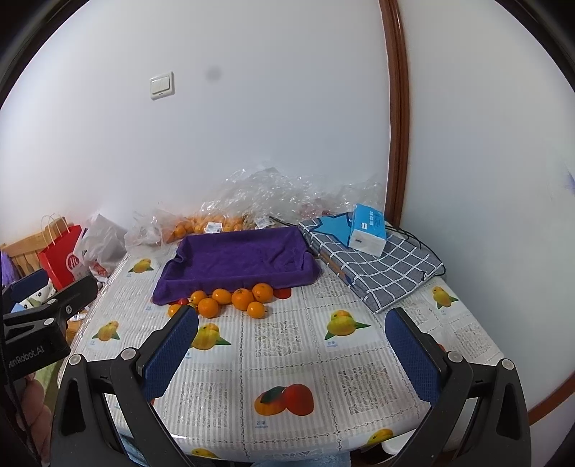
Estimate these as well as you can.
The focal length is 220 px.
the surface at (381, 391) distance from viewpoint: 25.1 centimetres
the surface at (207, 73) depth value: 50.3 centimetres
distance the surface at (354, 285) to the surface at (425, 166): 47.6 centimetres
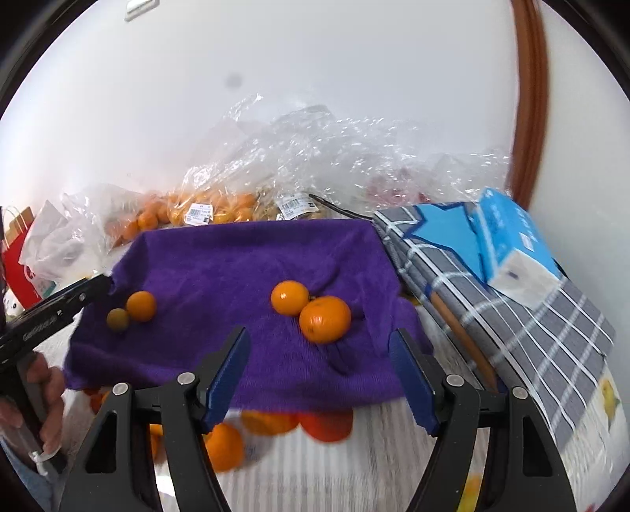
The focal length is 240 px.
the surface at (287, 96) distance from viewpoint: 33.1 centimetres
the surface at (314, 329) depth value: 18.2 centimetres
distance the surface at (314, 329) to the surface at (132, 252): 26.9 centimetres
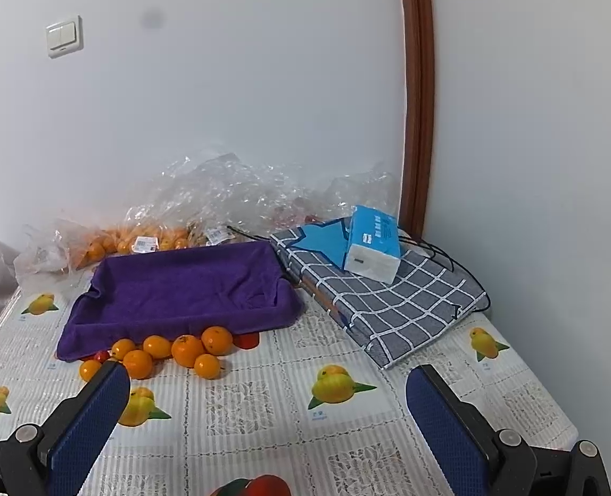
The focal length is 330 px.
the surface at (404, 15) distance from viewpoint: 61.9 centimetres
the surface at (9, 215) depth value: 58.4 centimetres
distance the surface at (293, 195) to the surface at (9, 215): 73.9 centimetres
